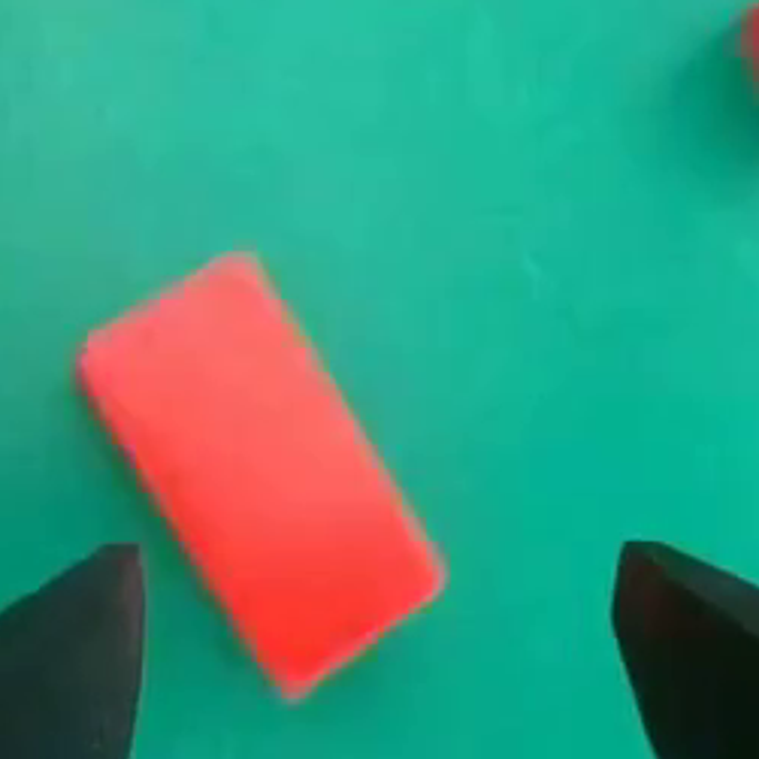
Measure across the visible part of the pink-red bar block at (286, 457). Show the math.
Physical span ≈ 2.8 cm
Edge pixels: (175, 528), (351, 417)
Apparent span = √((351 − 175)² + (528 − 417)²) = 208 px
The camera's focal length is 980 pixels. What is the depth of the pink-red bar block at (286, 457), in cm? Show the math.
Depth = focal length × physical span / apparent span = 980 × 2.8 / 208 = 13.2 cm
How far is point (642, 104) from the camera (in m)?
0.176
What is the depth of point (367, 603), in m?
0.132
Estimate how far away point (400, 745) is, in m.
0.157
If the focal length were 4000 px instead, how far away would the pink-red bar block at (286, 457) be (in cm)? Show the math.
Depth = focal length × physical span / apparent span = 4000 × 2.8 / 208 = 53.8 cm
